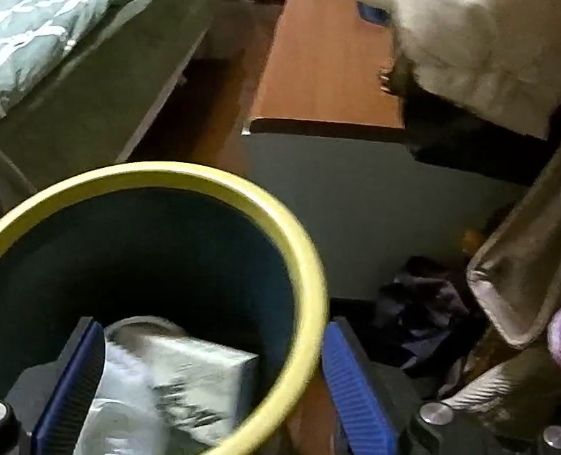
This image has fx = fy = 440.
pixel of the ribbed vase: Ribbed vase not found.
pale box pixel: (202, 379)
